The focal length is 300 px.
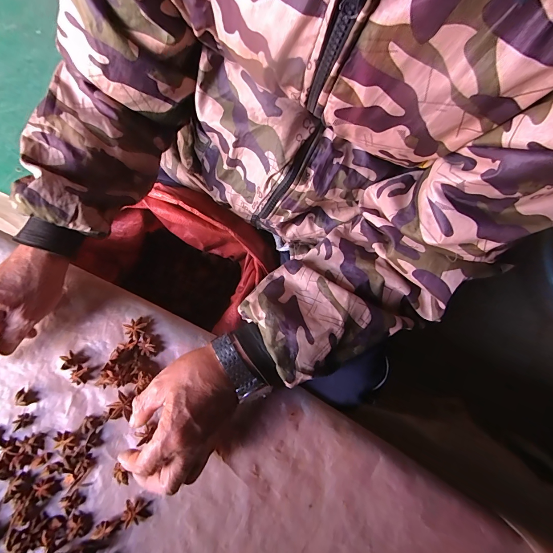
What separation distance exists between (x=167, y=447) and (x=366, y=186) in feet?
1.052

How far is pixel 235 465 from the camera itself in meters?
0.329

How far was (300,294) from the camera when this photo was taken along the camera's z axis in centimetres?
30.8

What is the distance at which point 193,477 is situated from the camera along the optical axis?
28.9cm

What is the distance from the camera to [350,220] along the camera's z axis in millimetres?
372

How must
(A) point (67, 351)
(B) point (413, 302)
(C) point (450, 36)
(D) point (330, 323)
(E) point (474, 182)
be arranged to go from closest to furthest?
(C) point (450, 36)
(E) point (474, 182)
(D) point (330, 323)
(B) point (413, 302)
(A) point (67, 351)

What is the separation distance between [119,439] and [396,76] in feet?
1.393

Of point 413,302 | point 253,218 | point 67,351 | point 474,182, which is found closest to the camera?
point 474,182

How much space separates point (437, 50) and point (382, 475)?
368 mm

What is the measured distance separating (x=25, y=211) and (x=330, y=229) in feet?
1.073

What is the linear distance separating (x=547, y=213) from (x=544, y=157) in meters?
0.073

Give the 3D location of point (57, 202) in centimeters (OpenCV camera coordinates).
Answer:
(-21.8, -7.3, 30.2)

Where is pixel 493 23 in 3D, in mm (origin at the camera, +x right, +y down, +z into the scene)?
(108, -126, 152)

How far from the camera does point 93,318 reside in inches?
14.99

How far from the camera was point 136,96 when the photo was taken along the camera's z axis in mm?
320

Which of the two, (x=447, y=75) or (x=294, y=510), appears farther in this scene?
(x=294, y=510)

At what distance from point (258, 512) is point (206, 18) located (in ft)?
1.498

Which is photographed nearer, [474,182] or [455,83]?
[455,83]

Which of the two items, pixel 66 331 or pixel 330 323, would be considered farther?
pixel 66 331

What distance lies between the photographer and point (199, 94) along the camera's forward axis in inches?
13.15

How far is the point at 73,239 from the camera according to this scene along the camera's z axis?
34.1 cm

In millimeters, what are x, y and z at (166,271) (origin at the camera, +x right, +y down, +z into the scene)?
(-233, -10, 645)

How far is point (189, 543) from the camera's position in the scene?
0.312 metres
